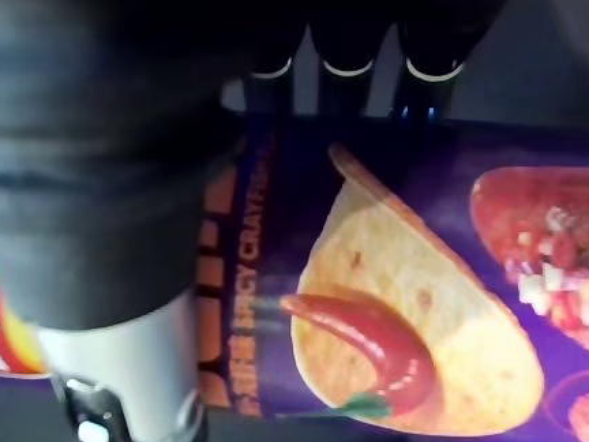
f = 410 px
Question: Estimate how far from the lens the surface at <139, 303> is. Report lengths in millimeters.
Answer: 59 mm.

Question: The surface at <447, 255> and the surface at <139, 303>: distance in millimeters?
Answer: 56 mm.

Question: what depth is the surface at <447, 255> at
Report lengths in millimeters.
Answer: 80 mm.

